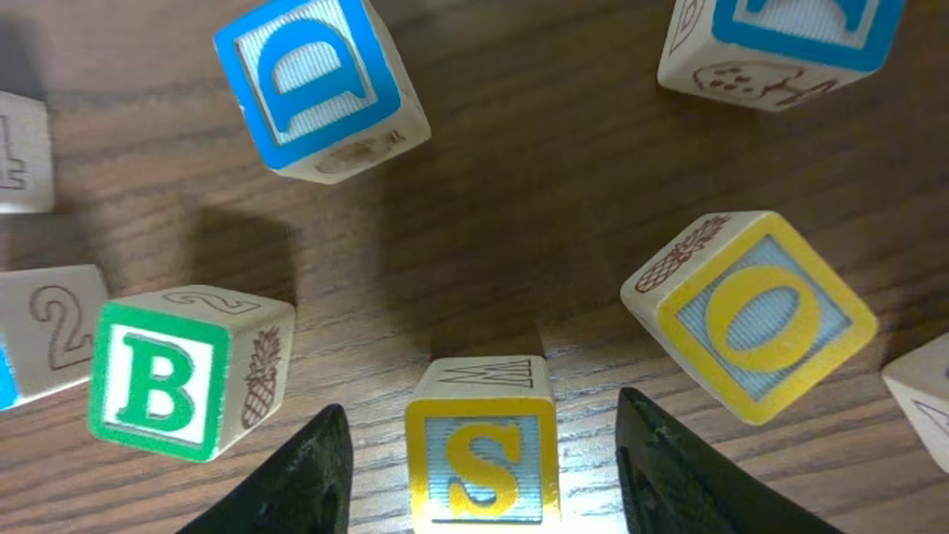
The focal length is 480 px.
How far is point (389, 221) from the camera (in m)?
0.123
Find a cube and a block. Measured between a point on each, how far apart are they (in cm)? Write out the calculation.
Cube: pixel (193, 340), depth ≈ 9.8 cm
Block: pixel (736, 297), depth ≈ 8.7 cm
Gap in the image plane ≈ 10.6 cm
Depth gap = 9.8 - 8.7 = 1.1 cm
Distance = √(gap in the image plane² + depth gap²) = √(10.6² + 1.1²) = 10.7 cm
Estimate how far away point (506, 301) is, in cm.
12.2
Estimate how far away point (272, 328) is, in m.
0.114
